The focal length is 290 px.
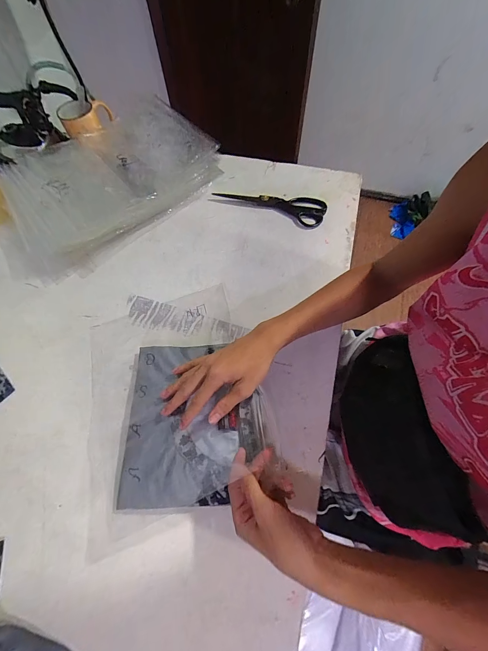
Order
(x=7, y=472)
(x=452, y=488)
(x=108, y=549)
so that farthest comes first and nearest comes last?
(x=7, y=472) → (x=108, y=549) → (x=452, y=488)

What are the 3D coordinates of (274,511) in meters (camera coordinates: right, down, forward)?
(0.032, 0.196, 0.304)

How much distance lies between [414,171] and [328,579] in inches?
70.16

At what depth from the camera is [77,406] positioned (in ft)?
1.504

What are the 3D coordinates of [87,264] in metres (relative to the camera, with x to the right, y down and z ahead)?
(-0.314, -0.122, 0.581)

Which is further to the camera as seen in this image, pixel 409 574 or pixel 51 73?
pixel 51 73

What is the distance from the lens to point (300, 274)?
554mm

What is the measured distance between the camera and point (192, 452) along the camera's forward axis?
396 millimetres

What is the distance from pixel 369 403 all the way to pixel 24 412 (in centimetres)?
52.8

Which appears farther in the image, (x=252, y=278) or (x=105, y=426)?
(x=252, y=278)

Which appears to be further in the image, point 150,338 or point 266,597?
point 150,338

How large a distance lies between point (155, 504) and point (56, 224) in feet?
1.715

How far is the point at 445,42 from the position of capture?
1.119 meters

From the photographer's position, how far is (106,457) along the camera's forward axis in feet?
1.378

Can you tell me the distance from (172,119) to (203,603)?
85.8 cm

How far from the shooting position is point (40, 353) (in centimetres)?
50.9

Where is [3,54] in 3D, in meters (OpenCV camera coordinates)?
(-0.581, -0.654, 0.699)

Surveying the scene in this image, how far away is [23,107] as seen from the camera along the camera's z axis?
1.994ft

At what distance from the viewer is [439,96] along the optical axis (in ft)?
4.155

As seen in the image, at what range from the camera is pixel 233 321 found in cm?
51.4

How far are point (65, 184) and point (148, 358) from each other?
40.5cm

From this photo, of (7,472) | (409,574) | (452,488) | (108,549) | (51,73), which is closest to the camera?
(409,574)

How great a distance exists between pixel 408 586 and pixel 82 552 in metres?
0.381
